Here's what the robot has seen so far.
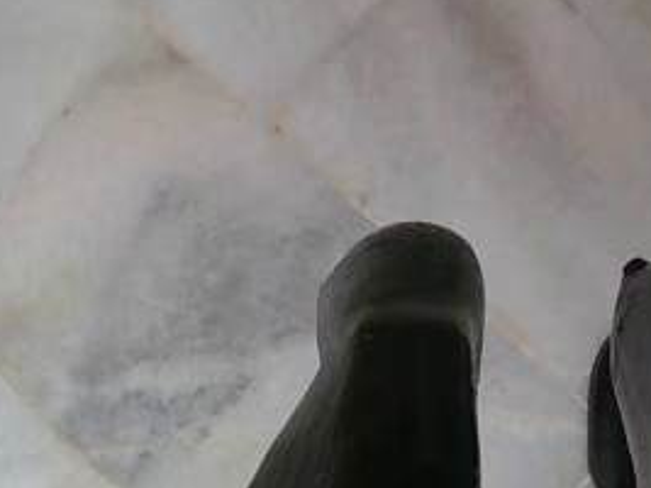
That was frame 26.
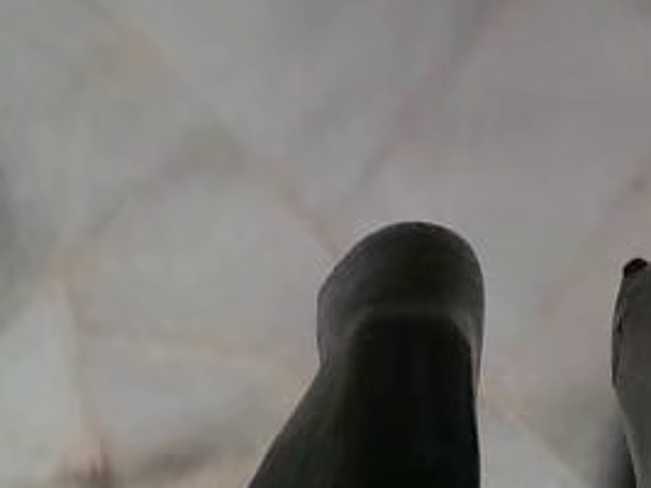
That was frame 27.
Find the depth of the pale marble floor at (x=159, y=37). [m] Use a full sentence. The image puts the pale marble floor at (x=159, y=37) at a depth of 0.711m.
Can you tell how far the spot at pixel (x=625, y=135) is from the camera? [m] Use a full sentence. The range from the camera to the spot at pixel (x=625, y=135) is 0.653m.
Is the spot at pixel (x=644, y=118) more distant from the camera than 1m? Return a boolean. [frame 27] False
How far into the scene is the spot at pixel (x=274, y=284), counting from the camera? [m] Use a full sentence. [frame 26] The camera is separated from the spot at pixel (x=274, y=284) by 0.697m.
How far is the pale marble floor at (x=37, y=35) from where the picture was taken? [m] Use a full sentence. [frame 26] The distance from the camera to the pale marble floor at (x=37, y=35) is 0.746m.
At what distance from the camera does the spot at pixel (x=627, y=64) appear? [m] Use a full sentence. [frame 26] The z-distance from the camera to the spot at pixel (x=627, y=64) is 0.656m.
